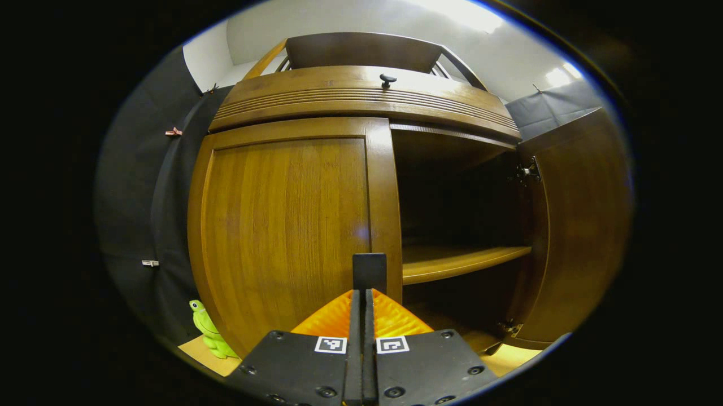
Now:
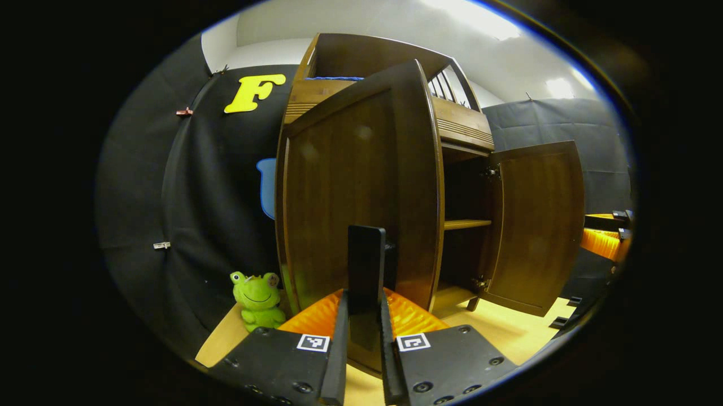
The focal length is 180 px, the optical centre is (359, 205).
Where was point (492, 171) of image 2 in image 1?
[526, 170]
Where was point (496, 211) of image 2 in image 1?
[538, 231]
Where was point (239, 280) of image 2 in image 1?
[197, 308]
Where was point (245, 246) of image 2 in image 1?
hidden
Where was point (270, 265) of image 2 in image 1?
hidden
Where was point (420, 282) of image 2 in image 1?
moved
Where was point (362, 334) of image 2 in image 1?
on the gripper
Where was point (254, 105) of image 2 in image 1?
hidden
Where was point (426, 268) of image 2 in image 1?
moved
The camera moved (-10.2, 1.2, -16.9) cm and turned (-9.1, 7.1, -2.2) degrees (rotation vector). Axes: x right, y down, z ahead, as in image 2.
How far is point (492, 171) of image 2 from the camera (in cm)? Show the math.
Same point in image 1: (526, 170)
Lens distortion: too large to triangulate
Depth ≈ 40.7 cm
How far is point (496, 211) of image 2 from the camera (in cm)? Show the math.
Same point in image 1: (538, 231)
Lens distortion: too large to triangulate
Depth ≈ 41.1 cm
